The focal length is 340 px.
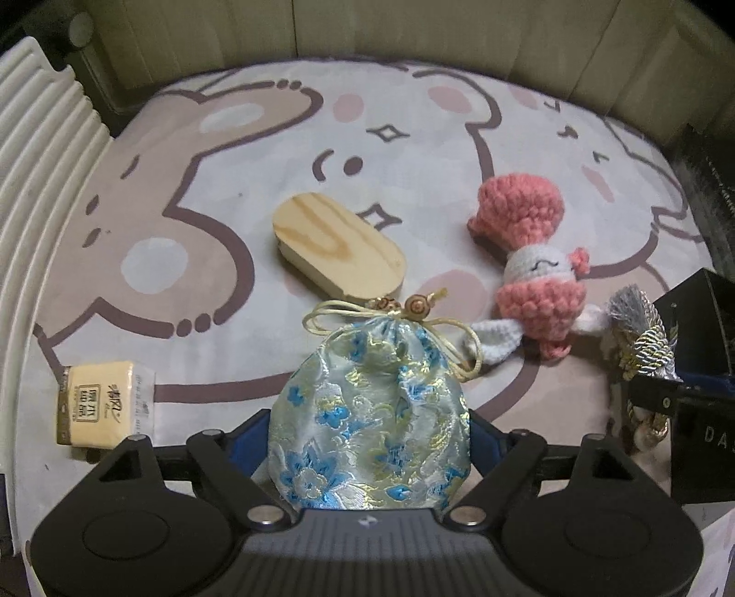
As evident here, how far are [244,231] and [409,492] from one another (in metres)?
0.194

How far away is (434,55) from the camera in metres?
0.292

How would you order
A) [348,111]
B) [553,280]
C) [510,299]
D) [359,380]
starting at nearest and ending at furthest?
[359,380]
[553,280]
[510,299]
[348,111]

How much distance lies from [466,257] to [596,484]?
7.16 inches

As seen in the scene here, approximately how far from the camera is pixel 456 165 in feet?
0.814

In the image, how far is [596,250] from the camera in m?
0.234

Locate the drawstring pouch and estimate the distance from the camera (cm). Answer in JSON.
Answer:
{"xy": [367, 413], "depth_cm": 12.9}

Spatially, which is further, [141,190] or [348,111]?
[348,111]

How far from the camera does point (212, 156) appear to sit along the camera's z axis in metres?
0.245

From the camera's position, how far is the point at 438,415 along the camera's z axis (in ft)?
0.405

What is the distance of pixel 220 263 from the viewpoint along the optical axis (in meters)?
0.211

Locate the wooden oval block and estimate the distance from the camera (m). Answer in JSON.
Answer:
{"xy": [337, 253], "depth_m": 0.191}

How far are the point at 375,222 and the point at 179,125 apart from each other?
24.2 cm

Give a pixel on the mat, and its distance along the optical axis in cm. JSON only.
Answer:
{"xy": [413, 115], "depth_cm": 26.6}

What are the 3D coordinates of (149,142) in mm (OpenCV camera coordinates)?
(-223, -199, 257)

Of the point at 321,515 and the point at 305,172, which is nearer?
the point at 321,515

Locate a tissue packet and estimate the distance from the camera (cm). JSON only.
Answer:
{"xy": [104, 404], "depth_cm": 15.3}

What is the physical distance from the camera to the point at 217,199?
0.230 meters

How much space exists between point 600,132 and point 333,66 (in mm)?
326

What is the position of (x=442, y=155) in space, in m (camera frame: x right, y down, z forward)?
(0.062, -0.149, 0.251)

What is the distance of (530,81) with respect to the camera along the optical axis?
301 millimetres
